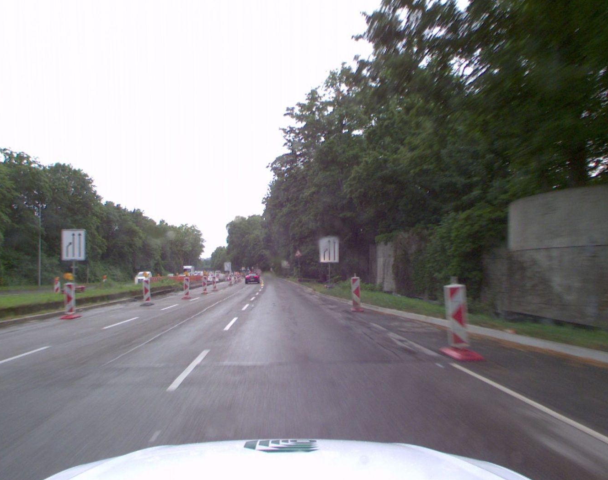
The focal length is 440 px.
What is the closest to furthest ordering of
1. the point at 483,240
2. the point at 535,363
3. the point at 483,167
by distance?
1. the point at 535,363
2. the point at 483,240
3. the point at 483,167

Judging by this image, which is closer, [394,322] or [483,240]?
[394,322]

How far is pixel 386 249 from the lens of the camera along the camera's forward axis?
3167 cm

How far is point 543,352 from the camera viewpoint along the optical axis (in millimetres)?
7962

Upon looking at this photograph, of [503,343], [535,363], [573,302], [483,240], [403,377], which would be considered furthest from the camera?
[483,240]

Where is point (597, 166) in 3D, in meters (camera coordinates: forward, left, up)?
(16.68, -10.30, 2.49)

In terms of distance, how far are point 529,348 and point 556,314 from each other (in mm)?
4682

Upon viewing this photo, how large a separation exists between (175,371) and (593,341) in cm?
708

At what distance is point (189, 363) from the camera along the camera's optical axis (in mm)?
7317

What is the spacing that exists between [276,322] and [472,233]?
443 inches

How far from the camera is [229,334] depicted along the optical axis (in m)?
10.4

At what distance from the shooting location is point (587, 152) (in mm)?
15657

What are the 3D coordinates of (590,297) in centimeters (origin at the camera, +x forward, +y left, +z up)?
(1164, -716, -146)

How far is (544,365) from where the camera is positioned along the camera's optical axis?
704cm

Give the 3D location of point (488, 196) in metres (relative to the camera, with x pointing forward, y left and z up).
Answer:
(24.28, -9.58, 2.16)

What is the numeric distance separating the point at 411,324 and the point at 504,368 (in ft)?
18.1

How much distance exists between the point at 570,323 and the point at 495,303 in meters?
5.32

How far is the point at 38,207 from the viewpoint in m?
51.0

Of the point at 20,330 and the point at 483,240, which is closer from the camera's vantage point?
the point at 20,330

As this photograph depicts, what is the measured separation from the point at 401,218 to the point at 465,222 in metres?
11.4

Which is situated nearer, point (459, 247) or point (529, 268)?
point (529, 268)

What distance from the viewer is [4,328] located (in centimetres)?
1272

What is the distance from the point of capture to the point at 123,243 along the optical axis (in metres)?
76.6
